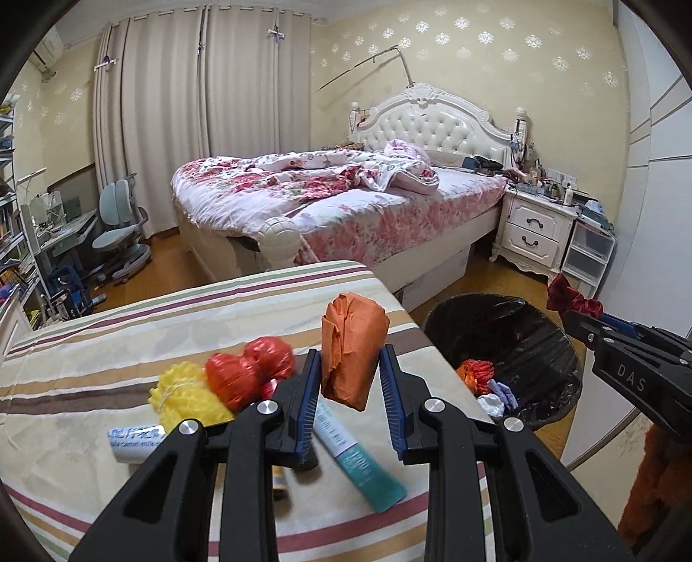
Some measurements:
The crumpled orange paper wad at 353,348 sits 0.11 m from the camera.
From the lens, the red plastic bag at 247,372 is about 0.18 m away.
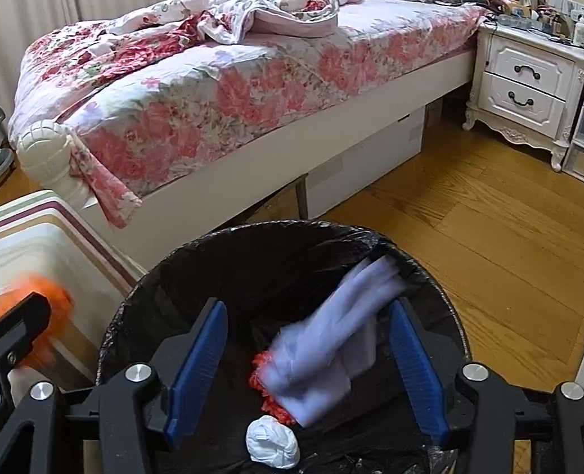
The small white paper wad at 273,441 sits 0.27 m from the camera.
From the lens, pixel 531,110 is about 1.16 m away.
